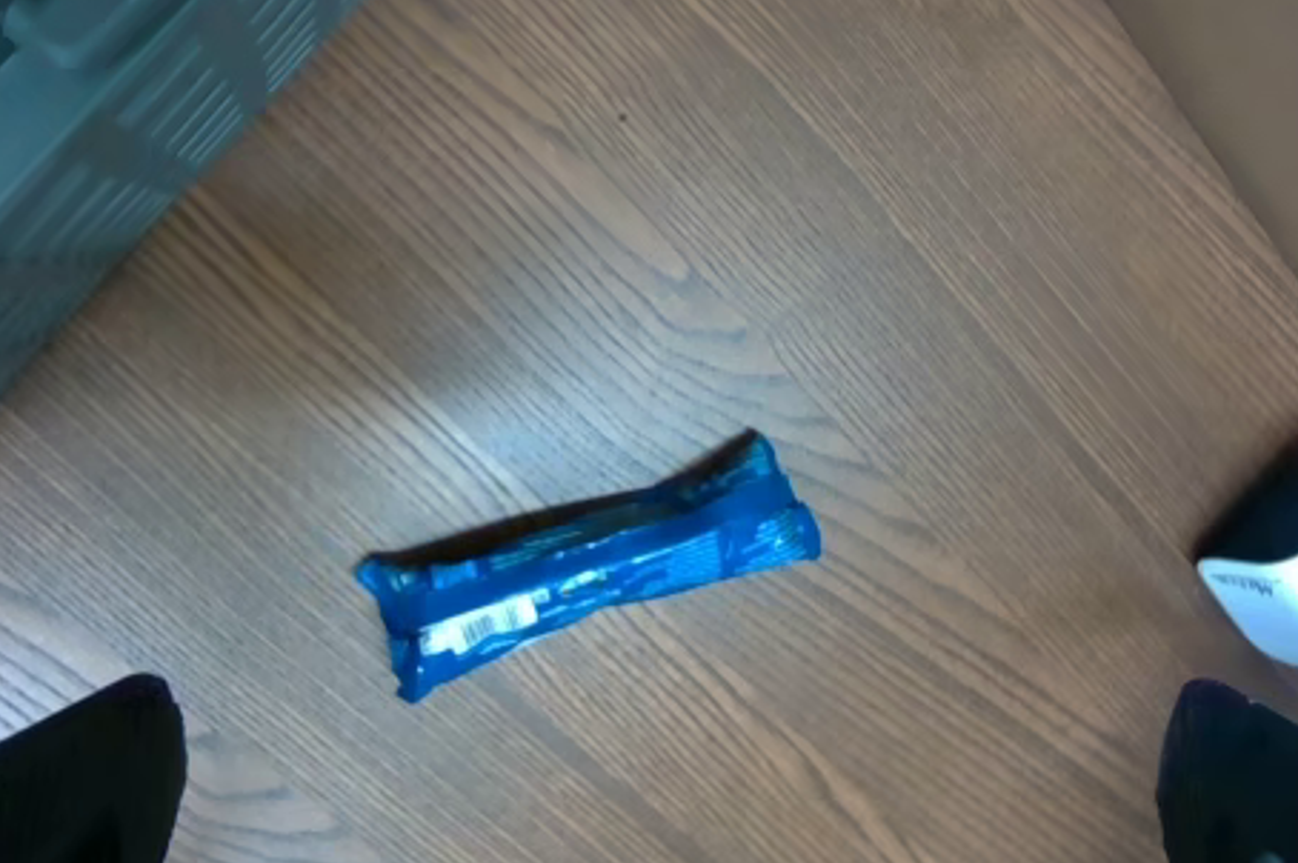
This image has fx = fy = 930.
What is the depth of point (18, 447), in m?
0.355
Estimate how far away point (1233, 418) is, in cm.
51.7
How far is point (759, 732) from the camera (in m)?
0.454
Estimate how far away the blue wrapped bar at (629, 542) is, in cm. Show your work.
True span ≈ 18.4 cm
Edge pixels: (384, 631), (790, 485)
Span in the image = √((790 - 384)² + (631 - 485)²) = 431 px
Distance from the camera = focal length × true span / span in the image = 930 × 18.4 / 431 = 39.7 cm
